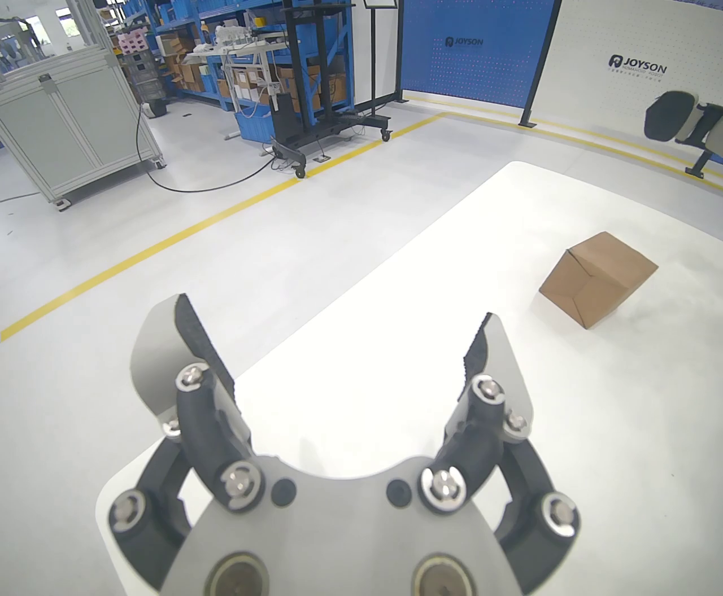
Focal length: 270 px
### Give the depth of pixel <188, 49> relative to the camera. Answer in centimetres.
~368.3 cm

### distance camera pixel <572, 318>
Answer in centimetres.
~35.8 cm

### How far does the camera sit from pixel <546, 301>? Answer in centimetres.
~37.9 cm

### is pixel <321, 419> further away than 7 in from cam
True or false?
true

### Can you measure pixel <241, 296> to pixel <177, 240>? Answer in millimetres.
~721 mm

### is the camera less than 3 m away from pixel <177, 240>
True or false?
true

